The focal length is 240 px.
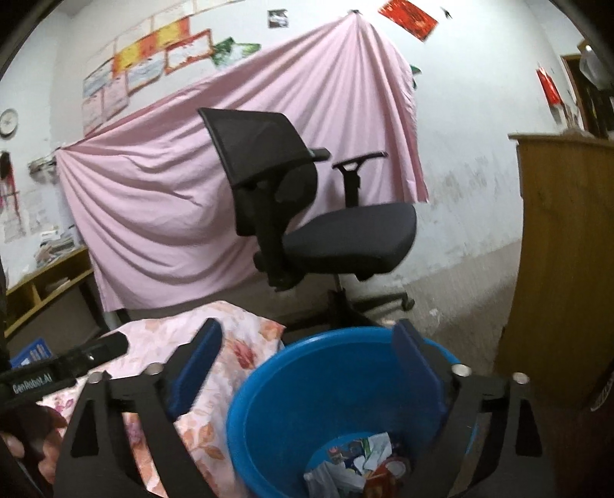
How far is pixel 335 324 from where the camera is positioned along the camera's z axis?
820 millimetres

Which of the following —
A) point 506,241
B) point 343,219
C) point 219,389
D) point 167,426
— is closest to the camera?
point 167,426

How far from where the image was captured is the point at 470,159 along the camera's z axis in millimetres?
1020

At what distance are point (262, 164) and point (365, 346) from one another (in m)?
0.582

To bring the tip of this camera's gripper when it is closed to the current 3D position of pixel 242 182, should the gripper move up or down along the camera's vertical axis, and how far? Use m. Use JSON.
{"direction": "up", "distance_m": 0.192}

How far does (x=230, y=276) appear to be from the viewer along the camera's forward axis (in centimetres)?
106.2

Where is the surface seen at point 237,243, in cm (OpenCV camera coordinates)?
(-29.6, -5.3, 102.0)

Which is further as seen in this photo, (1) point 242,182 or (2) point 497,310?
(2) point 497,310

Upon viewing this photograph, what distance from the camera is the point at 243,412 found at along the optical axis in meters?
0.217

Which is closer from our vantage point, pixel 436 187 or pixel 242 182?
pixel 242 182

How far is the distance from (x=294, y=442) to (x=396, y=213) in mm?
643

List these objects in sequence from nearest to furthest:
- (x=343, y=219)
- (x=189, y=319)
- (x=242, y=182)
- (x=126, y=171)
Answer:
1. (x=189, y=319)
2. (x=242, y=182)
3. (x=343, y=219)
4. (x=126, y=171)

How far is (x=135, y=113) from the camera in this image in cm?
77.3

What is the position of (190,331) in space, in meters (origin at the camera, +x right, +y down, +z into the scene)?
(-0.155, 0.104, 0.282)

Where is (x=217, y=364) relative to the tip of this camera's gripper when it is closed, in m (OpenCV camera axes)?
(-0.103, 0.092, 0.113)

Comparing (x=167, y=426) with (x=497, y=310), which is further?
(x=497, y=310)

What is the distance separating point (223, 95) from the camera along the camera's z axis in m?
0.828

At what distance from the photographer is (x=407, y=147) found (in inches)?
34.26

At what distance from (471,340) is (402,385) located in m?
0.666

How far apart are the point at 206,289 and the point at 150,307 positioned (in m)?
0.354

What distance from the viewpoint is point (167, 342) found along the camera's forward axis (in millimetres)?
275

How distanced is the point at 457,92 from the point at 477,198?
64.7 cm

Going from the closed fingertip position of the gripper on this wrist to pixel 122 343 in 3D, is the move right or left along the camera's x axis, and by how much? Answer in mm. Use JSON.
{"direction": "left", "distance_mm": 130}

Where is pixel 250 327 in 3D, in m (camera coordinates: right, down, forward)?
(-0.084, 0.112, 0.348)

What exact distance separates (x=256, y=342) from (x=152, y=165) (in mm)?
989

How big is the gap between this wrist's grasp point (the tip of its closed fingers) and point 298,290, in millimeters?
1049

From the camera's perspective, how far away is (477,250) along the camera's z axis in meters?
1.196
